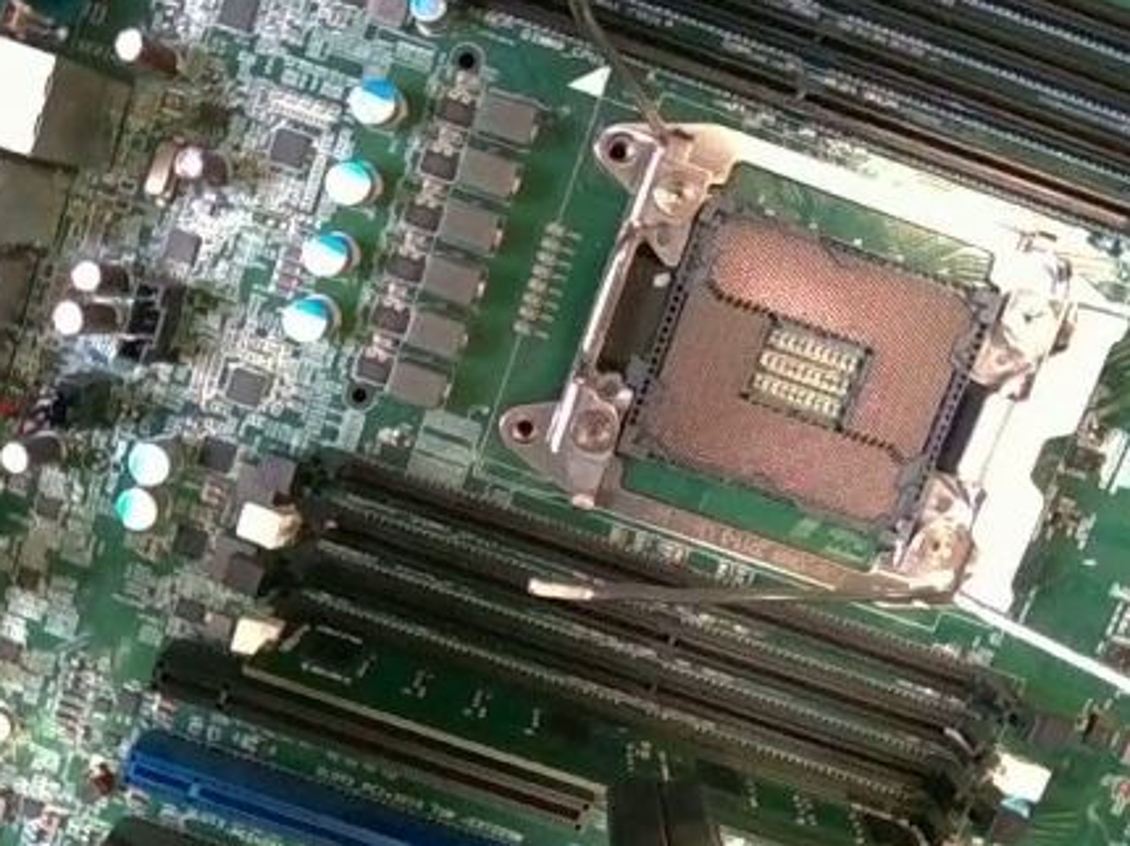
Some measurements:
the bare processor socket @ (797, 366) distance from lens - 20 cm
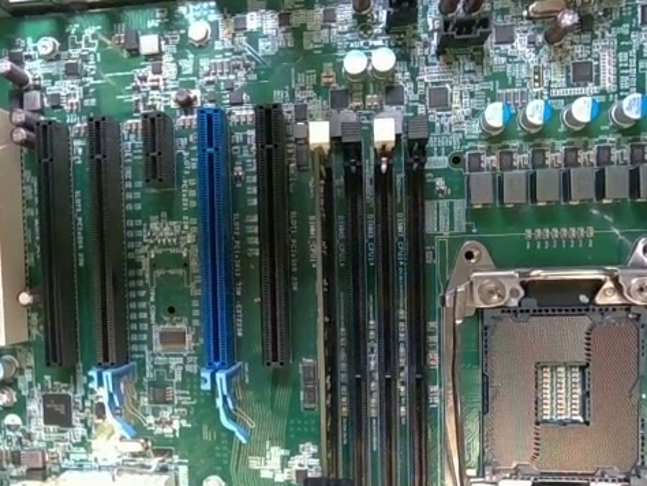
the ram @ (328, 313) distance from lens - 19 cm
